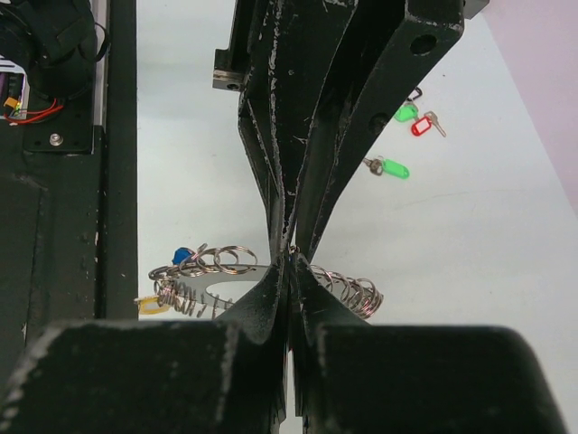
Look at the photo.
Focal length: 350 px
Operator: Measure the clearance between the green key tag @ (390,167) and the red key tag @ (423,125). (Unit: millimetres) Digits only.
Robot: 74
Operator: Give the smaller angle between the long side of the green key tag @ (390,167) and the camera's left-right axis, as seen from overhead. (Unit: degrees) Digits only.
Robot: 15
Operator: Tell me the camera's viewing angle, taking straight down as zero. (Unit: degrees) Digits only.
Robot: 26
